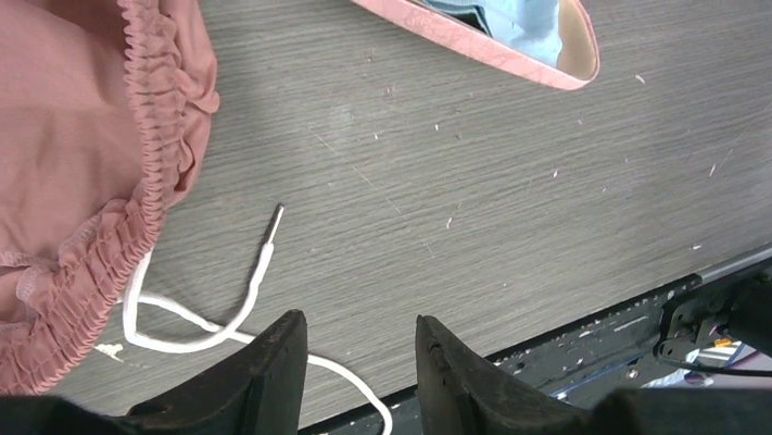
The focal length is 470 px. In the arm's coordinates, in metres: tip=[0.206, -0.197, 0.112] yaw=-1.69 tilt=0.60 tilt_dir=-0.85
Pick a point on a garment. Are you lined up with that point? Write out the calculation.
Garment: at (61, 97)
Going straight down, the gripper lands at: (277, 222)
Offset right in the image ≈ -0.076 m
Offset up in the image ≈ 0.064 m
Image right, in the arm's axes = (cos(yaw), sin(yaw)) = (cos(-1.69), sin(-1.69)) = (-0.119, -0.993)
Image up, in the arm's axes = (-sin(yaw), cos(yaw)) = (0.993, -0.119)
Move = offset right · image right + offset up · image up = -0.076 · (-0.119, -0.993) + 0.064 · (0.993, -0.119) = (0.073, 0.068) m
Target = tip + move = (0.206, -0.197) + (0.073, 0.068) = (0.279, -0.129) m
Distance to move = √(0.073² + 0.068²) = 0.100 m
Lined up (within 0.02 m)? 0.100 ≥ 0.02, so no
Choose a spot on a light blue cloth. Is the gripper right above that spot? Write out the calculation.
Light blue cloth: at (518, 22)
Going straight down, the gripper lands at: (277, 222)
Offset right in the image ≈ 0.115 m
Offset up in the image ≈ 0.088 m
Image right, in the arm's axes = (cos(yaw), sin(yaw)) = (cos(-1.69), sin(-1.69)) = (-0.119, -0.993)
Image up, in the arm's axes = (-sin(yaw), cos(yaw)) = (0.993, -0.119)
Move = offset right · image right + offset up · image up = 0.115 · (-0.119, -0.993) + 0.088 · (0.993, -0.119) = (0.074, -0.125) m
Target = tip + move = (0.206, -0.197) + (0.074, -0.125) = (0.280, -0.322) m
Distance to move = √(0.074² + (-0.125)²) = 0.145 m
Lined up (within 0.02 m)? 0.145 ≥ 0.02, so no
